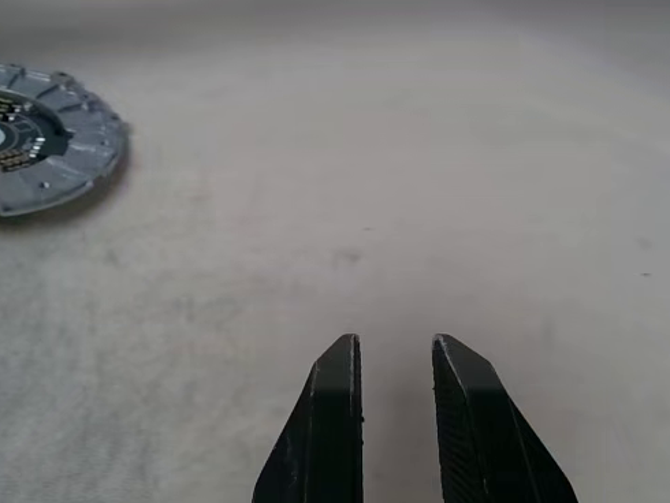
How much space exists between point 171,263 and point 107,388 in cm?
4.5

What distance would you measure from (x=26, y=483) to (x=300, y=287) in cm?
8.9

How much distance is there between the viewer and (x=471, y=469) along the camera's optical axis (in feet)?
0.230

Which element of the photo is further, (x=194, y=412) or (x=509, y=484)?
(x=194, y=412)

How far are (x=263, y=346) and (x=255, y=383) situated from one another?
12mm

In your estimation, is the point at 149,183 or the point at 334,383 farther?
the point at 149,183

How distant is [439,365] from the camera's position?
3.70 inches

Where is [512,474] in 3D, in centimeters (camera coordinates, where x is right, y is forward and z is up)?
(2.2, 6.6, -2.8)

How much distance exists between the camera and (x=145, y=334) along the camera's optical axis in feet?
0.505

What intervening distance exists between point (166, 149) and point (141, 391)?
0.099 meters

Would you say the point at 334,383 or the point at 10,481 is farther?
the point at 10,481

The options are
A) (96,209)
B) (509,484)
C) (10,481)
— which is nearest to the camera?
(509,484)

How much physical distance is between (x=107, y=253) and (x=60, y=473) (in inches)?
2.74

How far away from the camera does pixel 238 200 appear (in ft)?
0.630

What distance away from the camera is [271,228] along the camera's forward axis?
0.607 ft

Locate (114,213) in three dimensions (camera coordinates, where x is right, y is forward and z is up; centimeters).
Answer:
(-7.5, 18.3, 1.3)

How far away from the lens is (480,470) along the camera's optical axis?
0.219 ft

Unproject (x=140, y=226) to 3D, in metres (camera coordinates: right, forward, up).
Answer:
(-0.065, 0.181, 0.008)

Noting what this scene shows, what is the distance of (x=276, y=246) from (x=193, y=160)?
0.169 feet

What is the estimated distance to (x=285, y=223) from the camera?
18.7cm

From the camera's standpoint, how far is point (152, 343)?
0.152m

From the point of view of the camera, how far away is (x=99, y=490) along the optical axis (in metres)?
0.126

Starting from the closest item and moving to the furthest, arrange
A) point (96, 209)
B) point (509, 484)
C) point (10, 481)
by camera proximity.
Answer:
point (509, 484), point (10, 481), point (96, 209)
